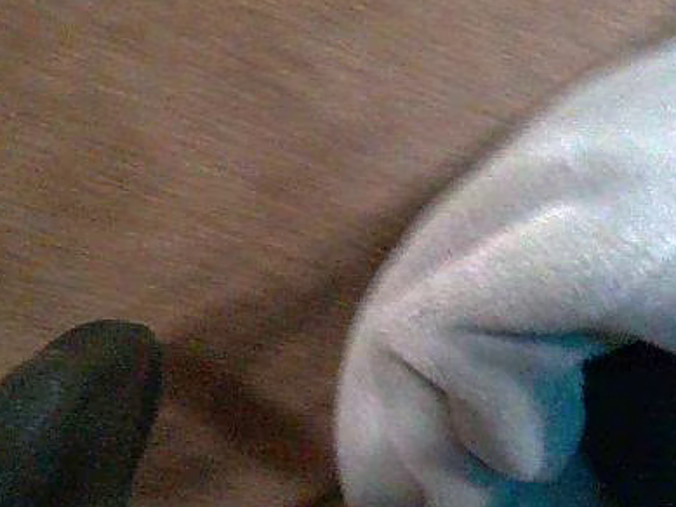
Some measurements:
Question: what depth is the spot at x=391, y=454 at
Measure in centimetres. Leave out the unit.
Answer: 9

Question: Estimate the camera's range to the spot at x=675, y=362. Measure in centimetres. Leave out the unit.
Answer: 8

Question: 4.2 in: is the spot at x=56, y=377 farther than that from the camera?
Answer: no

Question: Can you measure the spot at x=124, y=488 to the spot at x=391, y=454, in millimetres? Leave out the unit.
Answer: 35

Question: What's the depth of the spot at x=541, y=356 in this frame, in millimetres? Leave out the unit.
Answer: 77

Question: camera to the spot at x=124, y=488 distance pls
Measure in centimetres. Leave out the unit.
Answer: 9

